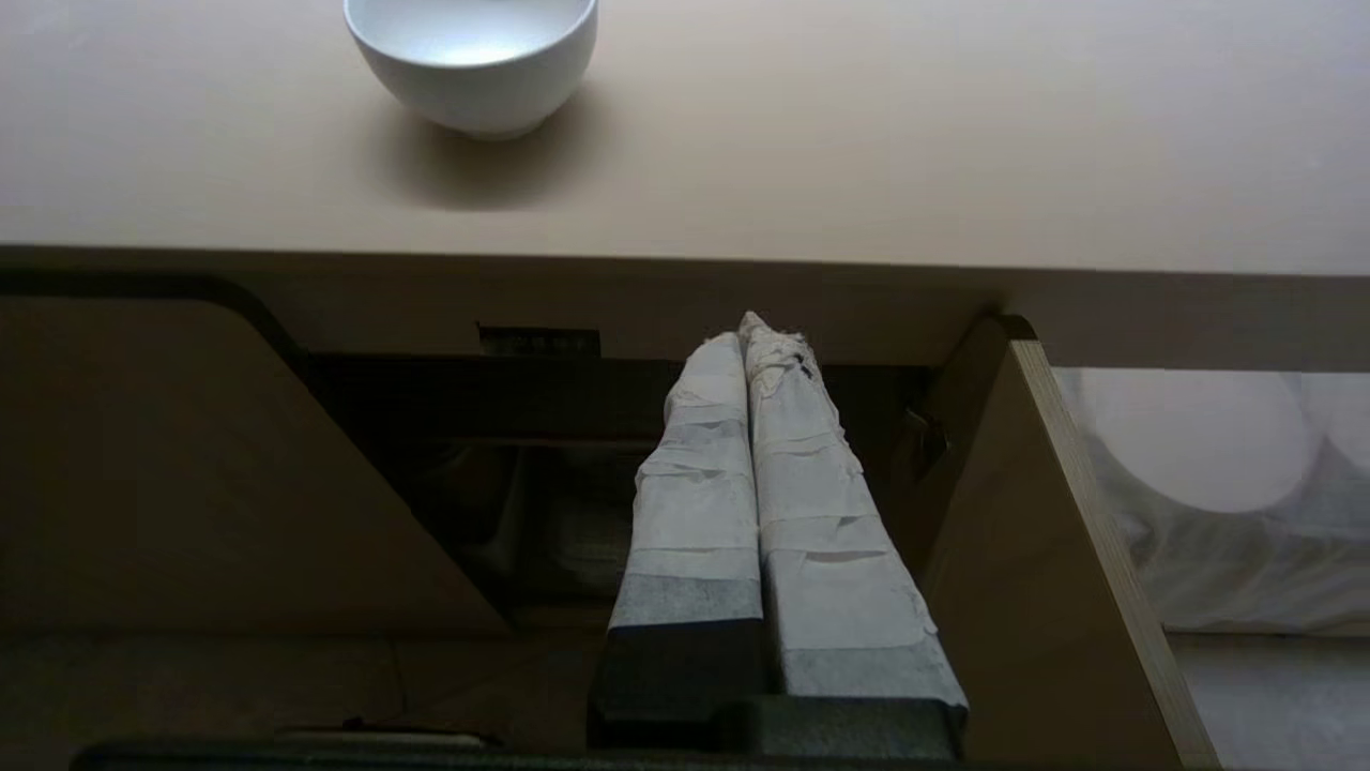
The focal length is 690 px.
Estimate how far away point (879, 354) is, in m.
0.393
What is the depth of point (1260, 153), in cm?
37.2
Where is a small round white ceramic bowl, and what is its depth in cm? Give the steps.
Location: (501, 87)
Opposite edges: (371, 69), (584, 69)
Size in pixels = 584 − 371 = 213 px
Physical size ≈ 9.4 cm
Distance from the camera = focal length × physical size ÷ size in pixels = 690 × 9.4 ÷ 213 = 30.5 cm
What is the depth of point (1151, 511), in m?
0.759
